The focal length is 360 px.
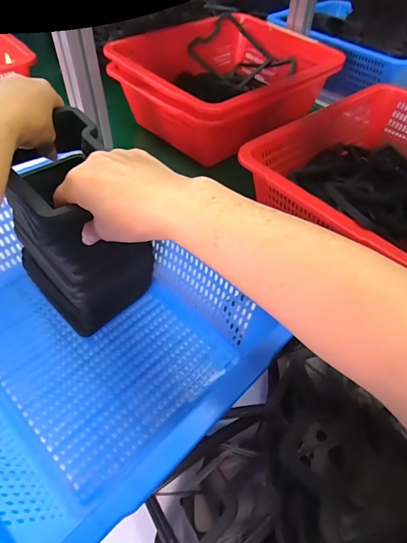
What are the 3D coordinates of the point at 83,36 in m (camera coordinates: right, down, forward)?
(-0.164, -0.321, 0.498)

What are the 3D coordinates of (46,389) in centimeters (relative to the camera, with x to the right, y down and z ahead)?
(-17.2, 13.0, 39.9)

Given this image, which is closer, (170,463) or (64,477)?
(170,463)

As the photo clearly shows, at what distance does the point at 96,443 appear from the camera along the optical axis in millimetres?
368

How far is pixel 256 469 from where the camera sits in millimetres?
326

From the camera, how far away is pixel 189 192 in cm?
24.0

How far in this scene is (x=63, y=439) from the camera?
0.37 metres

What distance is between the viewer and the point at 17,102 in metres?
0.29

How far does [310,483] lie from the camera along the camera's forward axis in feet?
0.82

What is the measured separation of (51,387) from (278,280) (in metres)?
0.31

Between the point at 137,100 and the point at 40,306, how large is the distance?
446mm

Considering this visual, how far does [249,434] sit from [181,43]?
786mm

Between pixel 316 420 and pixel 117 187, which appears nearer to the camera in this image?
pixel 117 187

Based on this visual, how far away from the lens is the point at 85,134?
354 mm

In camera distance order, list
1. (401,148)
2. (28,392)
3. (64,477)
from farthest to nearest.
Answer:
(401,148) → (28,392) → (64,477)

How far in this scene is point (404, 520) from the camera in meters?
0.22

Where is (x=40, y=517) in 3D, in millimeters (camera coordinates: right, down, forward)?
(-126, 190, 281)

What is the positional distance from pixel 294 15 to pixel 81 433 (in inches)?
35.41

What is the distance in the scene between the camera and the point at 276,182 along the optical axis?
0.48m

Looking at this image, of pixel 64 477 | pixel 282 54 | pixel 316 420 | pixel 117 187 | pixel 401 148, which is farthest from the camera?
pixel 282 54

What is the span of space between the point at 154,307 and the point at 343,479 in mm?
290

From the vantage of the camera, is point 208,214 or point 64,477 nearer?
point 208,214

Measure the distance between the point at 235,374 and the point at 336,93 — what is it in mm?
762
